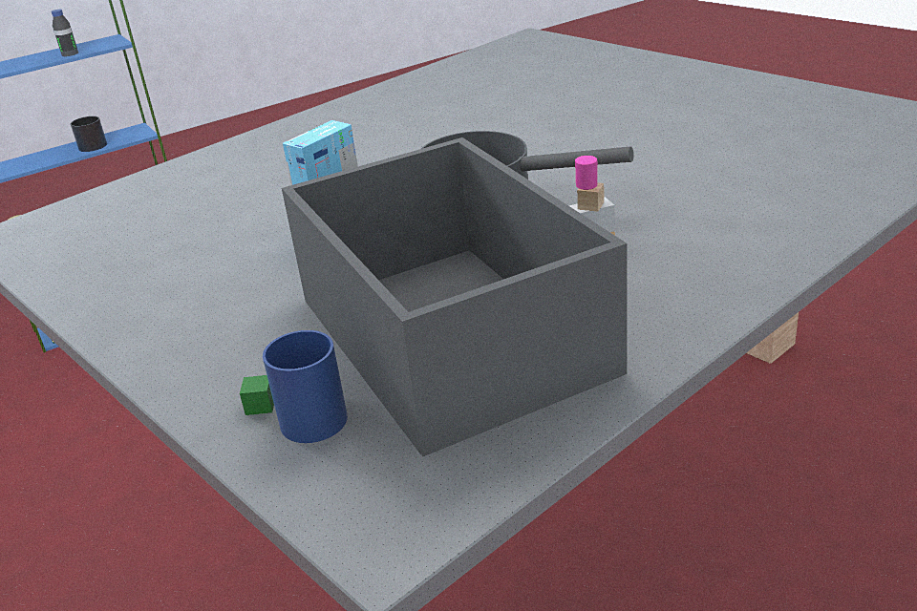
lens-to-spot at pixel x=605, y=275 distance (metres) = 0.99
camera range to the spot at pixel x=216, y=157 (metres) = 1.76
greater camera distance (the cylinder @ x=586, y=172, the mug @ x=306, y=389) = cylinder
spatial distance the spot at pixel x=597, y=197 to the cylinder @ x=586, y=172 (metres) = 0.04
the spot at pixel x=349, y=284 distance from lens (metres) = 1.03
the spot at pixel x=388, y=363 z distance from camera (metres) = 0.99
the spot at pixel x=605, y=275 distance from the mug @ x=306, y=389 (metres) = 0.34
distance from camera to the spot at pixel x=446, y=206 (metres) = 1.30
